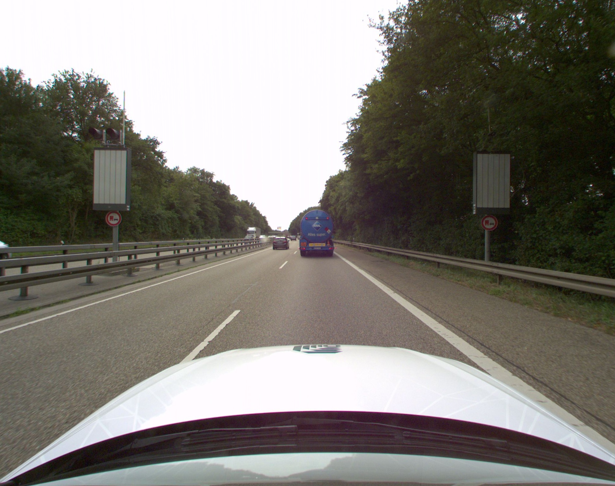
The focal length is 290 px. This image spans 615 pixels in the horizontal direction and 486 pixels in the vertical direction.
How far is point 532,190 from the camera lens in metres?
10.3

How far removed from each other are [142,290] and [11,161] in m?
24.6

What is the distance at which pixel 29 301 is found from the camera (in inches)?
276

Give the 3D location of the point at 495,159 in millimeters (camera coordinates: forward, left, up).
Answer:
(10679, -7042, 3092)

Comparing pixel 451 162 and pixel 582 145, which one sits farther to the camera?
pixel 451 162

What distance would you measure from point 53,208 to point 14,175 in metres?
4.75

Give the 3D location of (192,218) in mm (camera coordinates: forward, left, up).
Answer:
(55395, 21688, 4554)

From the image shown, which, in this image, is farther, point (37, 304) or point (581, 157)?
point (581, 157)

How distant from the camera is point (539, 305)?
19.8ft

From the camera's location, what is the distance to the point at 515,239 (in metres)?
11.7

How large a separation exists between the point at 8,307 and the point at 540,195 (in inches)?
591

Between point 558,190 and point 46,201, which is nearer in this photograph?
point 558,190

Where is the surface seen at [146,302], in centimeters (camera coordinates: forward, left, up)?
(703, 380, -138)

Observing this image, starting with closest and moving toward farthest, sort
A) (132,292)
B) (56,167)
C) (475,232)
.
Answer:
1. (132,292)
2. (475,232)
3. (56,167)

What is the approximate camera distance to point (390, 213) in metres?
25.8

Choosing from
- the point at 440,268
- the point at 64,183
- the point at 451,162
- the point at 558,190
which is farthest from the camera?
the point at 64,183

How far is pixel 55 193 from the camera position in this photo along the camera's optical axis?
25326mm

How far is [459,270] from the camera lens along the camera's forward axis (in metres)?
11.3

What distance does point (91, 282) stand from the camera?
361 inches

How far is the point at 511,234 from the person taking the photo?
39.7 ft

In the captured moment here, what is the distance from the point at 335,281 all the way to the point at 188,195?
52.4 m

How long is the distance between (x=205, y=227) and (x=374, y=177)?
58.1 meters

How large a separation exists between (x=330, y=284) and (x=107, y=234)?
35.8 metres
